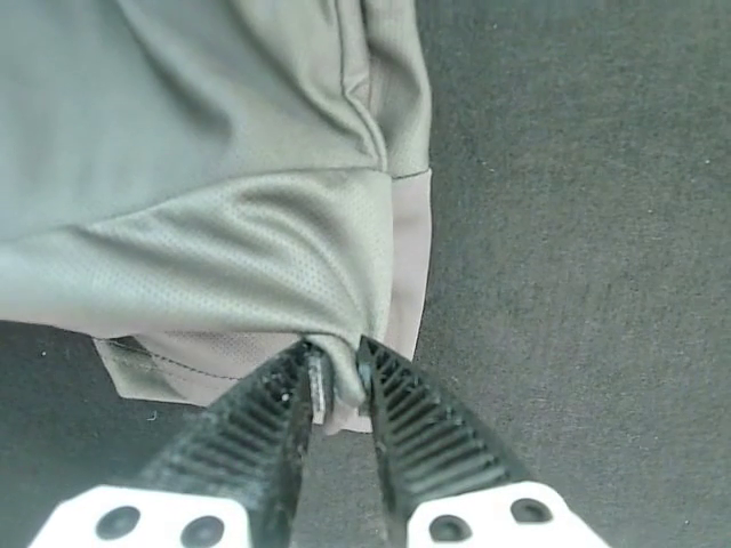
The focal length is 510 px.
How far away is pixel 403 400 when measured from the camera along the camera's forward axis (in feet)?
0.35

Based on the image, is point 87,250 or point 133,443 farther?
point 133,443

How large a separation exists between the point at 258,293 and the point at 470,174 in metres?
0.08

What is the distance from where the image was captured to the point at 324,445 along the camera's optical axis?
0.679 feet

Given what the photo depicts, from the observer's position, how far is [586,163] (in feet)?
0.56

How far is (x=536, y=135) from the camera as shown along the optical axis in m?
0.17

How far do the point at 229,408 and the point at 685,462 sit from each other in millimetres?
200

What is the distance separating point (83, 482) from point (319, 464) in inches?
3.84

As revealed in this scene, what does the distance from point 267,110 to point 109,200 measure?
0.179 ft

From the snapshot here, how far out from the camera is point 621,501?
0.725 ft

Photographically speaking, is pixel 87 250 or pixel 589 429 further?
pixel 589 429

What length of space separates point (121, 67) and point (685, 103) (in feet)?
0.57

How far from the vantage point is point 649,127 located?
0.17 meters

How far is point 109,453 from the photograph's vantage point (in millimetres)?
207

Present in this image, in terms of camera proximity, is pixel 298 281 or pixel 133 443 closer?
pixel 298 281

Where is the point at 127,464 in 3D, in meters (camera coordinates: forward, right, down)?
(0.209, -0.102, 0.077)

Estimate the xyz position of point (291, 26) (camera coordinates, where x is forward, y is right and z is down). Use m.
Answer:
(0.142, -0.024, -0.068)

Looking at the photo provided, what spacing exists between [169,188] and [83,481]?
14.0 cm

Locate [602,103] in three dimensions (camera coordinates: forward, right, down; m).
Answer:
(0.163, 0.071, -0.054)

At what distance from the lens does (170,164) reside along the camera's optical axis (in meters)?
0.15

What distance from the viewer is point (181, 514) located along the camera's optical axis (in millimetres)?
74
